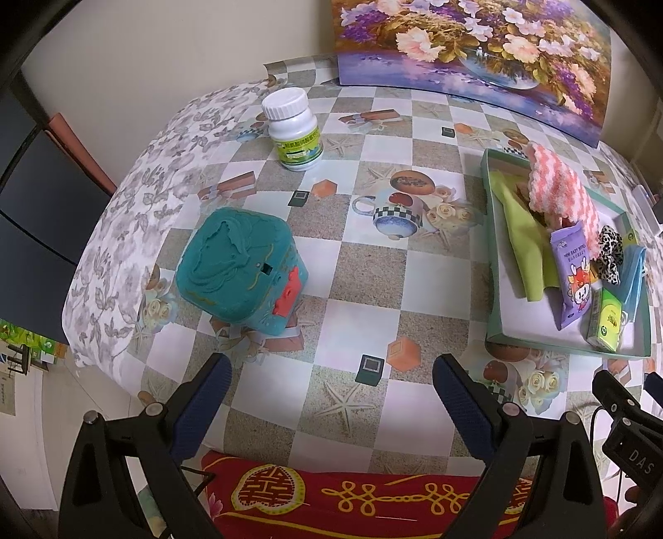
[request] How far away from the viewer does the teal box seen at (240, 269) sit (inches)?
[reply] Roughly 6.3 in
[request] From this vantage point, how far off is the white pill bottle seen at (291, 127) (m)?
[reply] Roughly 0.238 m
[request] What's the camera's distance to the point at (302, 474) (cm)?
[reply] Roughly 14.5 cm
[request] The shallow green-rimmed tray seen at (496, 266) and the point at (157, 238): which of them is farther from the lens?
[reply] The point at (157, 238)
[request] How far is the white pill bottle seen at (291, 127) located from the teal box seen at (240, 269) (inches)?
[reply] Roughly 7.1 in
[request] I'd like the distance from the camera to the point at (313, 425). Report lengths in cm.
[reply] Roughly 19.5 cm
